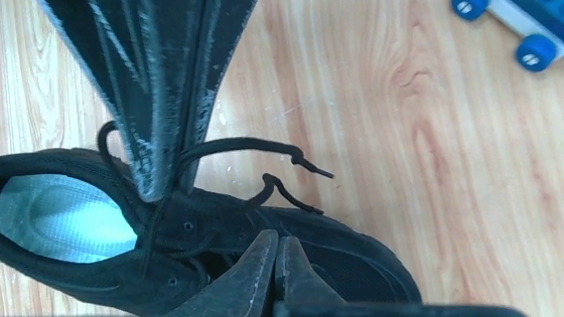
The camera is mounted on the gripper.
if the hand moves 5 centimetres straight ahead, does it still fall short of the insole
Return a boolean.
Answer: True
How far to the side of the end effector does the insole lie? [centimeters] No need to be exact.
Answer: About 14 centimetres to the left.
